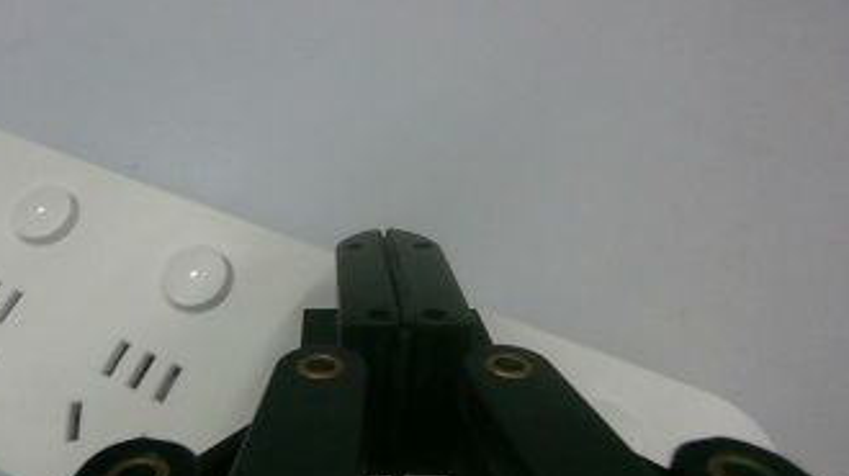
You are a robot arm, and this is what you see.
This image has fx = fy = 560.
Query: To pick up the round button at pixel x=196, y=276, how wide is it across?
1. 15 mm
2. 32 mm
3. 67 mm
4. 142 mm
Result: 1
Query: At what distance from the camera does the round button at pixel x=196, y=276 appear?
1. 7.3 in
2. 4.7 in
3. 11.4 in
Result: 2
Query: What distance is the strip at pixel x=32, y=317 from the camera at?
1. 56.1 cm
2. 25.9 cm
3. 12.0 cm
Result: 3
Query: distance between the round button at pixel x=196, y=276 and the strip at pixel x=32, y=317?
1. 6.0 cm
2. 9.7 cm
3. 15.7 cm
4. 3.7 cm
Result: 4
